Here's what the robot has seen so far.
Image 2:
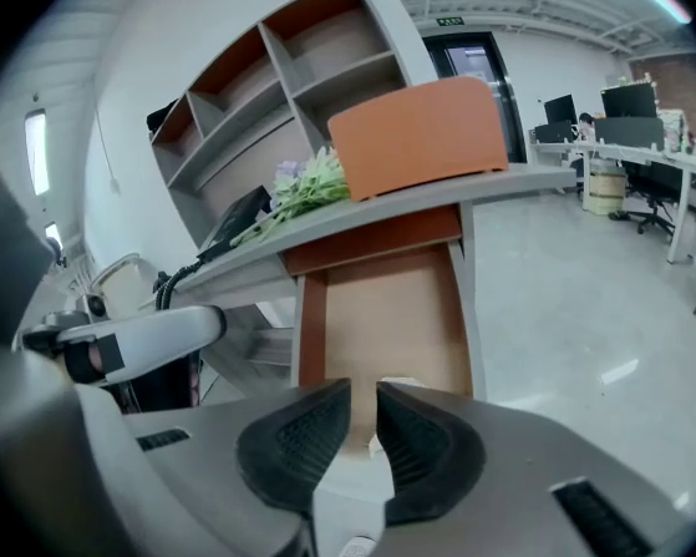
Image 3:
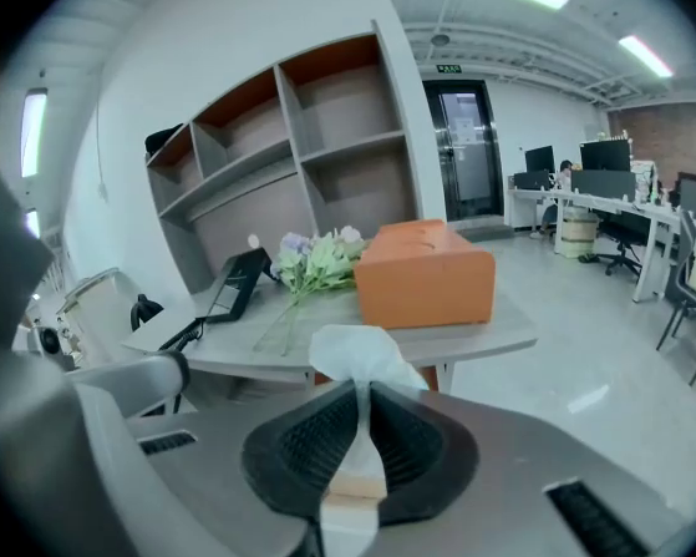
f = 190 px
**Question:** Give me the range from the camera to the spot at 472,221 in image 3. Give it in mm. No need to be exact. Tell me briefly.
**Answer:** About 2732 millimetres from the camera.

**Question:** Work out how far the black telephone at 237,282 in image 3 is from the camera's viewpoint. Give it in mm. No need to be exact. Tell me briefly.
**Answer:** About 384 millimetres.

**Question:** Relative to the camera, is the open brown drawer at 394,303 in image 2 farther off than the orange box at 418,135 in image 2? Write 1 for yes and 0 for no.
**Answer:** 1

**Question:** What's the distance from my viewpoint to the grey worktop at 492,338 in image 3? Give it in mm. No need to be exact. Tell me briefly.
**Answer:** Somewhere near 152 millimetres.

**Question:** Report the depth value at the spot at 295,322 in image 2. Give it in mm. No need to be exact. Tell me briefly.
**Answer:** Around 226 millimetres.

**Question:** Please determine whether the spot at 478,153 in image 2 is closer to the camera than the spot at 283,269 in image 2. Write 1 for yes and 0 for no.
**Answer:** 1

